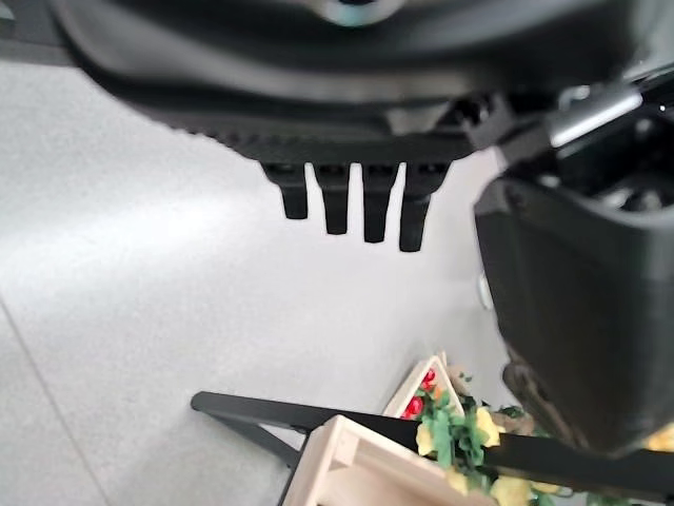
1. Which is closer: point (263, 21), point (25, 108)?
point (263, 21)
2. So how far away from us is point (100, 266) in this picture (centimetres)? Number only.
51.9
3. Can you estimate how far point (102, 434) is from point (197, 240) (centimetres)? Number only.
35.5
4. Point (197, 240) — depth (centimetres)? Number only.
65.4
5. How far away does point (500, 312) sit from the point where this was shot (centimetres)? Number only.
8.4
